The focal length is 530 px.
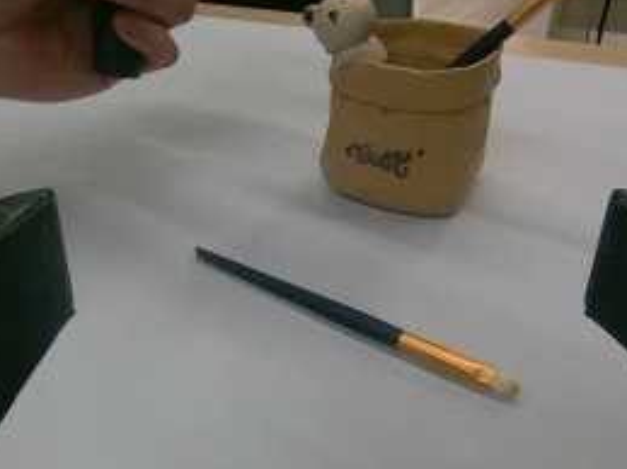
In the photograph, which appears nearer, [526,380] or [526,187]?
[526,380]

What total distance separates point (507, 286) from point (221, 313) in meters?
0.121

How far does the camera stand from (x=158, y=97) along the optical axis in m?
0.413

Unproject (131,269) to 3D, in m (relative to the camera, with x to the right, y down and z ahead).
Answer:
(-0.088, 0.017, 0.252)

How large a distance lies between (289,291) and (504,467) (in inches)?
4.09

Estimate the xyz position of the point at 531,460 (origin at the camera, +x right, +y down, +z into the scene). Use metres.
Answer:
(0.067, 0.069, 0.163)

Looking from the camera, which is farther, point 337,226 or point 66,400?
point 337,226

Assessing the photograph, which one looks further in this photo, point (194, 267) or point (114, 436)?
point (194, 267)

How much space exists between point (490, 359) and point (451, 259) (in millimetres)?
55

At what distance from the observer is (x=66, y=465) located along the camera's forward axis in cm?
17.5

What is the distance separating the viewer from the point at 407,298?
22.2cm

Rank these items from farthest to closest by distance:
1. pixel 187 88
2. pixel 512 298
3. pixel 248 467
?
pixel 187 88 > pixel 512 298 > pixel 248 467

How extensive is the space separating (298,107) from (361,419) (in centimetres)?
25.4

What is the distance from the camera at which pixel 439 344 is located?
20.2 centimetres

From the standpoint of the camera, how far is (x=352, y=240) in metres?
0.255

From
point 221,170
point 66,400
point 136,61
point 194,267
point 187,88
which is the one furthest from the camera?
point 187,88

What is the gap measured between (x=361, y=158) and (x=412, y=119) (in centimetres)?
3.4

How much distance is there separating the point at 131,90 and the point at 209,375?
1.012 ft

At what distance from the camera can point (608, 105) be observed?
343 mm

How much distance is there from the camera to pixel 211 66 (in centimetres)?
45.8

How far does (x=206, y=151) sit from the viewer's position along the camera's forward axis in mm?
338

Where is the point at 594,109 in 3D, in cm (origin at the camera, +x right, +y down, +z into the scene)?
(17.9, -8.0, 33.9)

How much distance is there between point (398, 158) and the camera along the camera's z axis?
24.5cm
